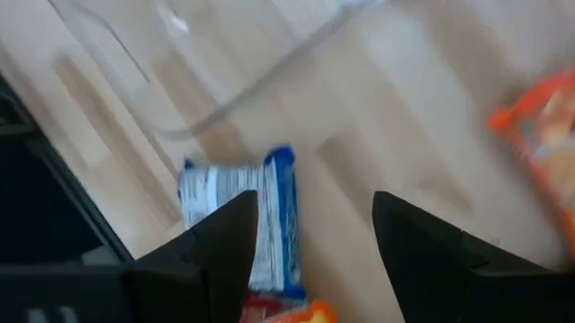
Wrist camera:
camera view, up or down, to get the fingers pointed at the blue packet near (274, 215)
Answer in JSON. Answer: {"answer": "down"}
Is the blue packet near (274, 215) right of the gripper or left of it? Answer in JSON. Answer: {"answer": "left"}
